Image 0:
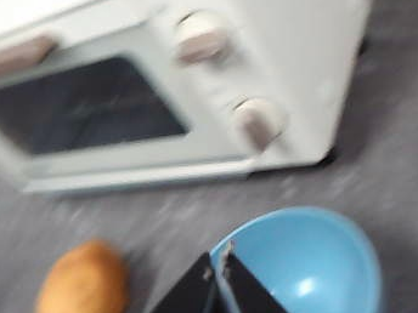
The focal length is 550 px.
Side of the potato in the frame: left.
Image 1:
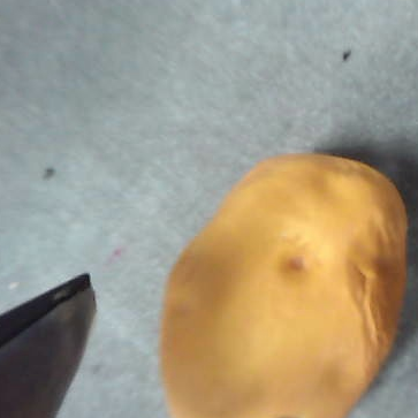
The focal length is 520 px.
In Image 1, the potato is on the right.
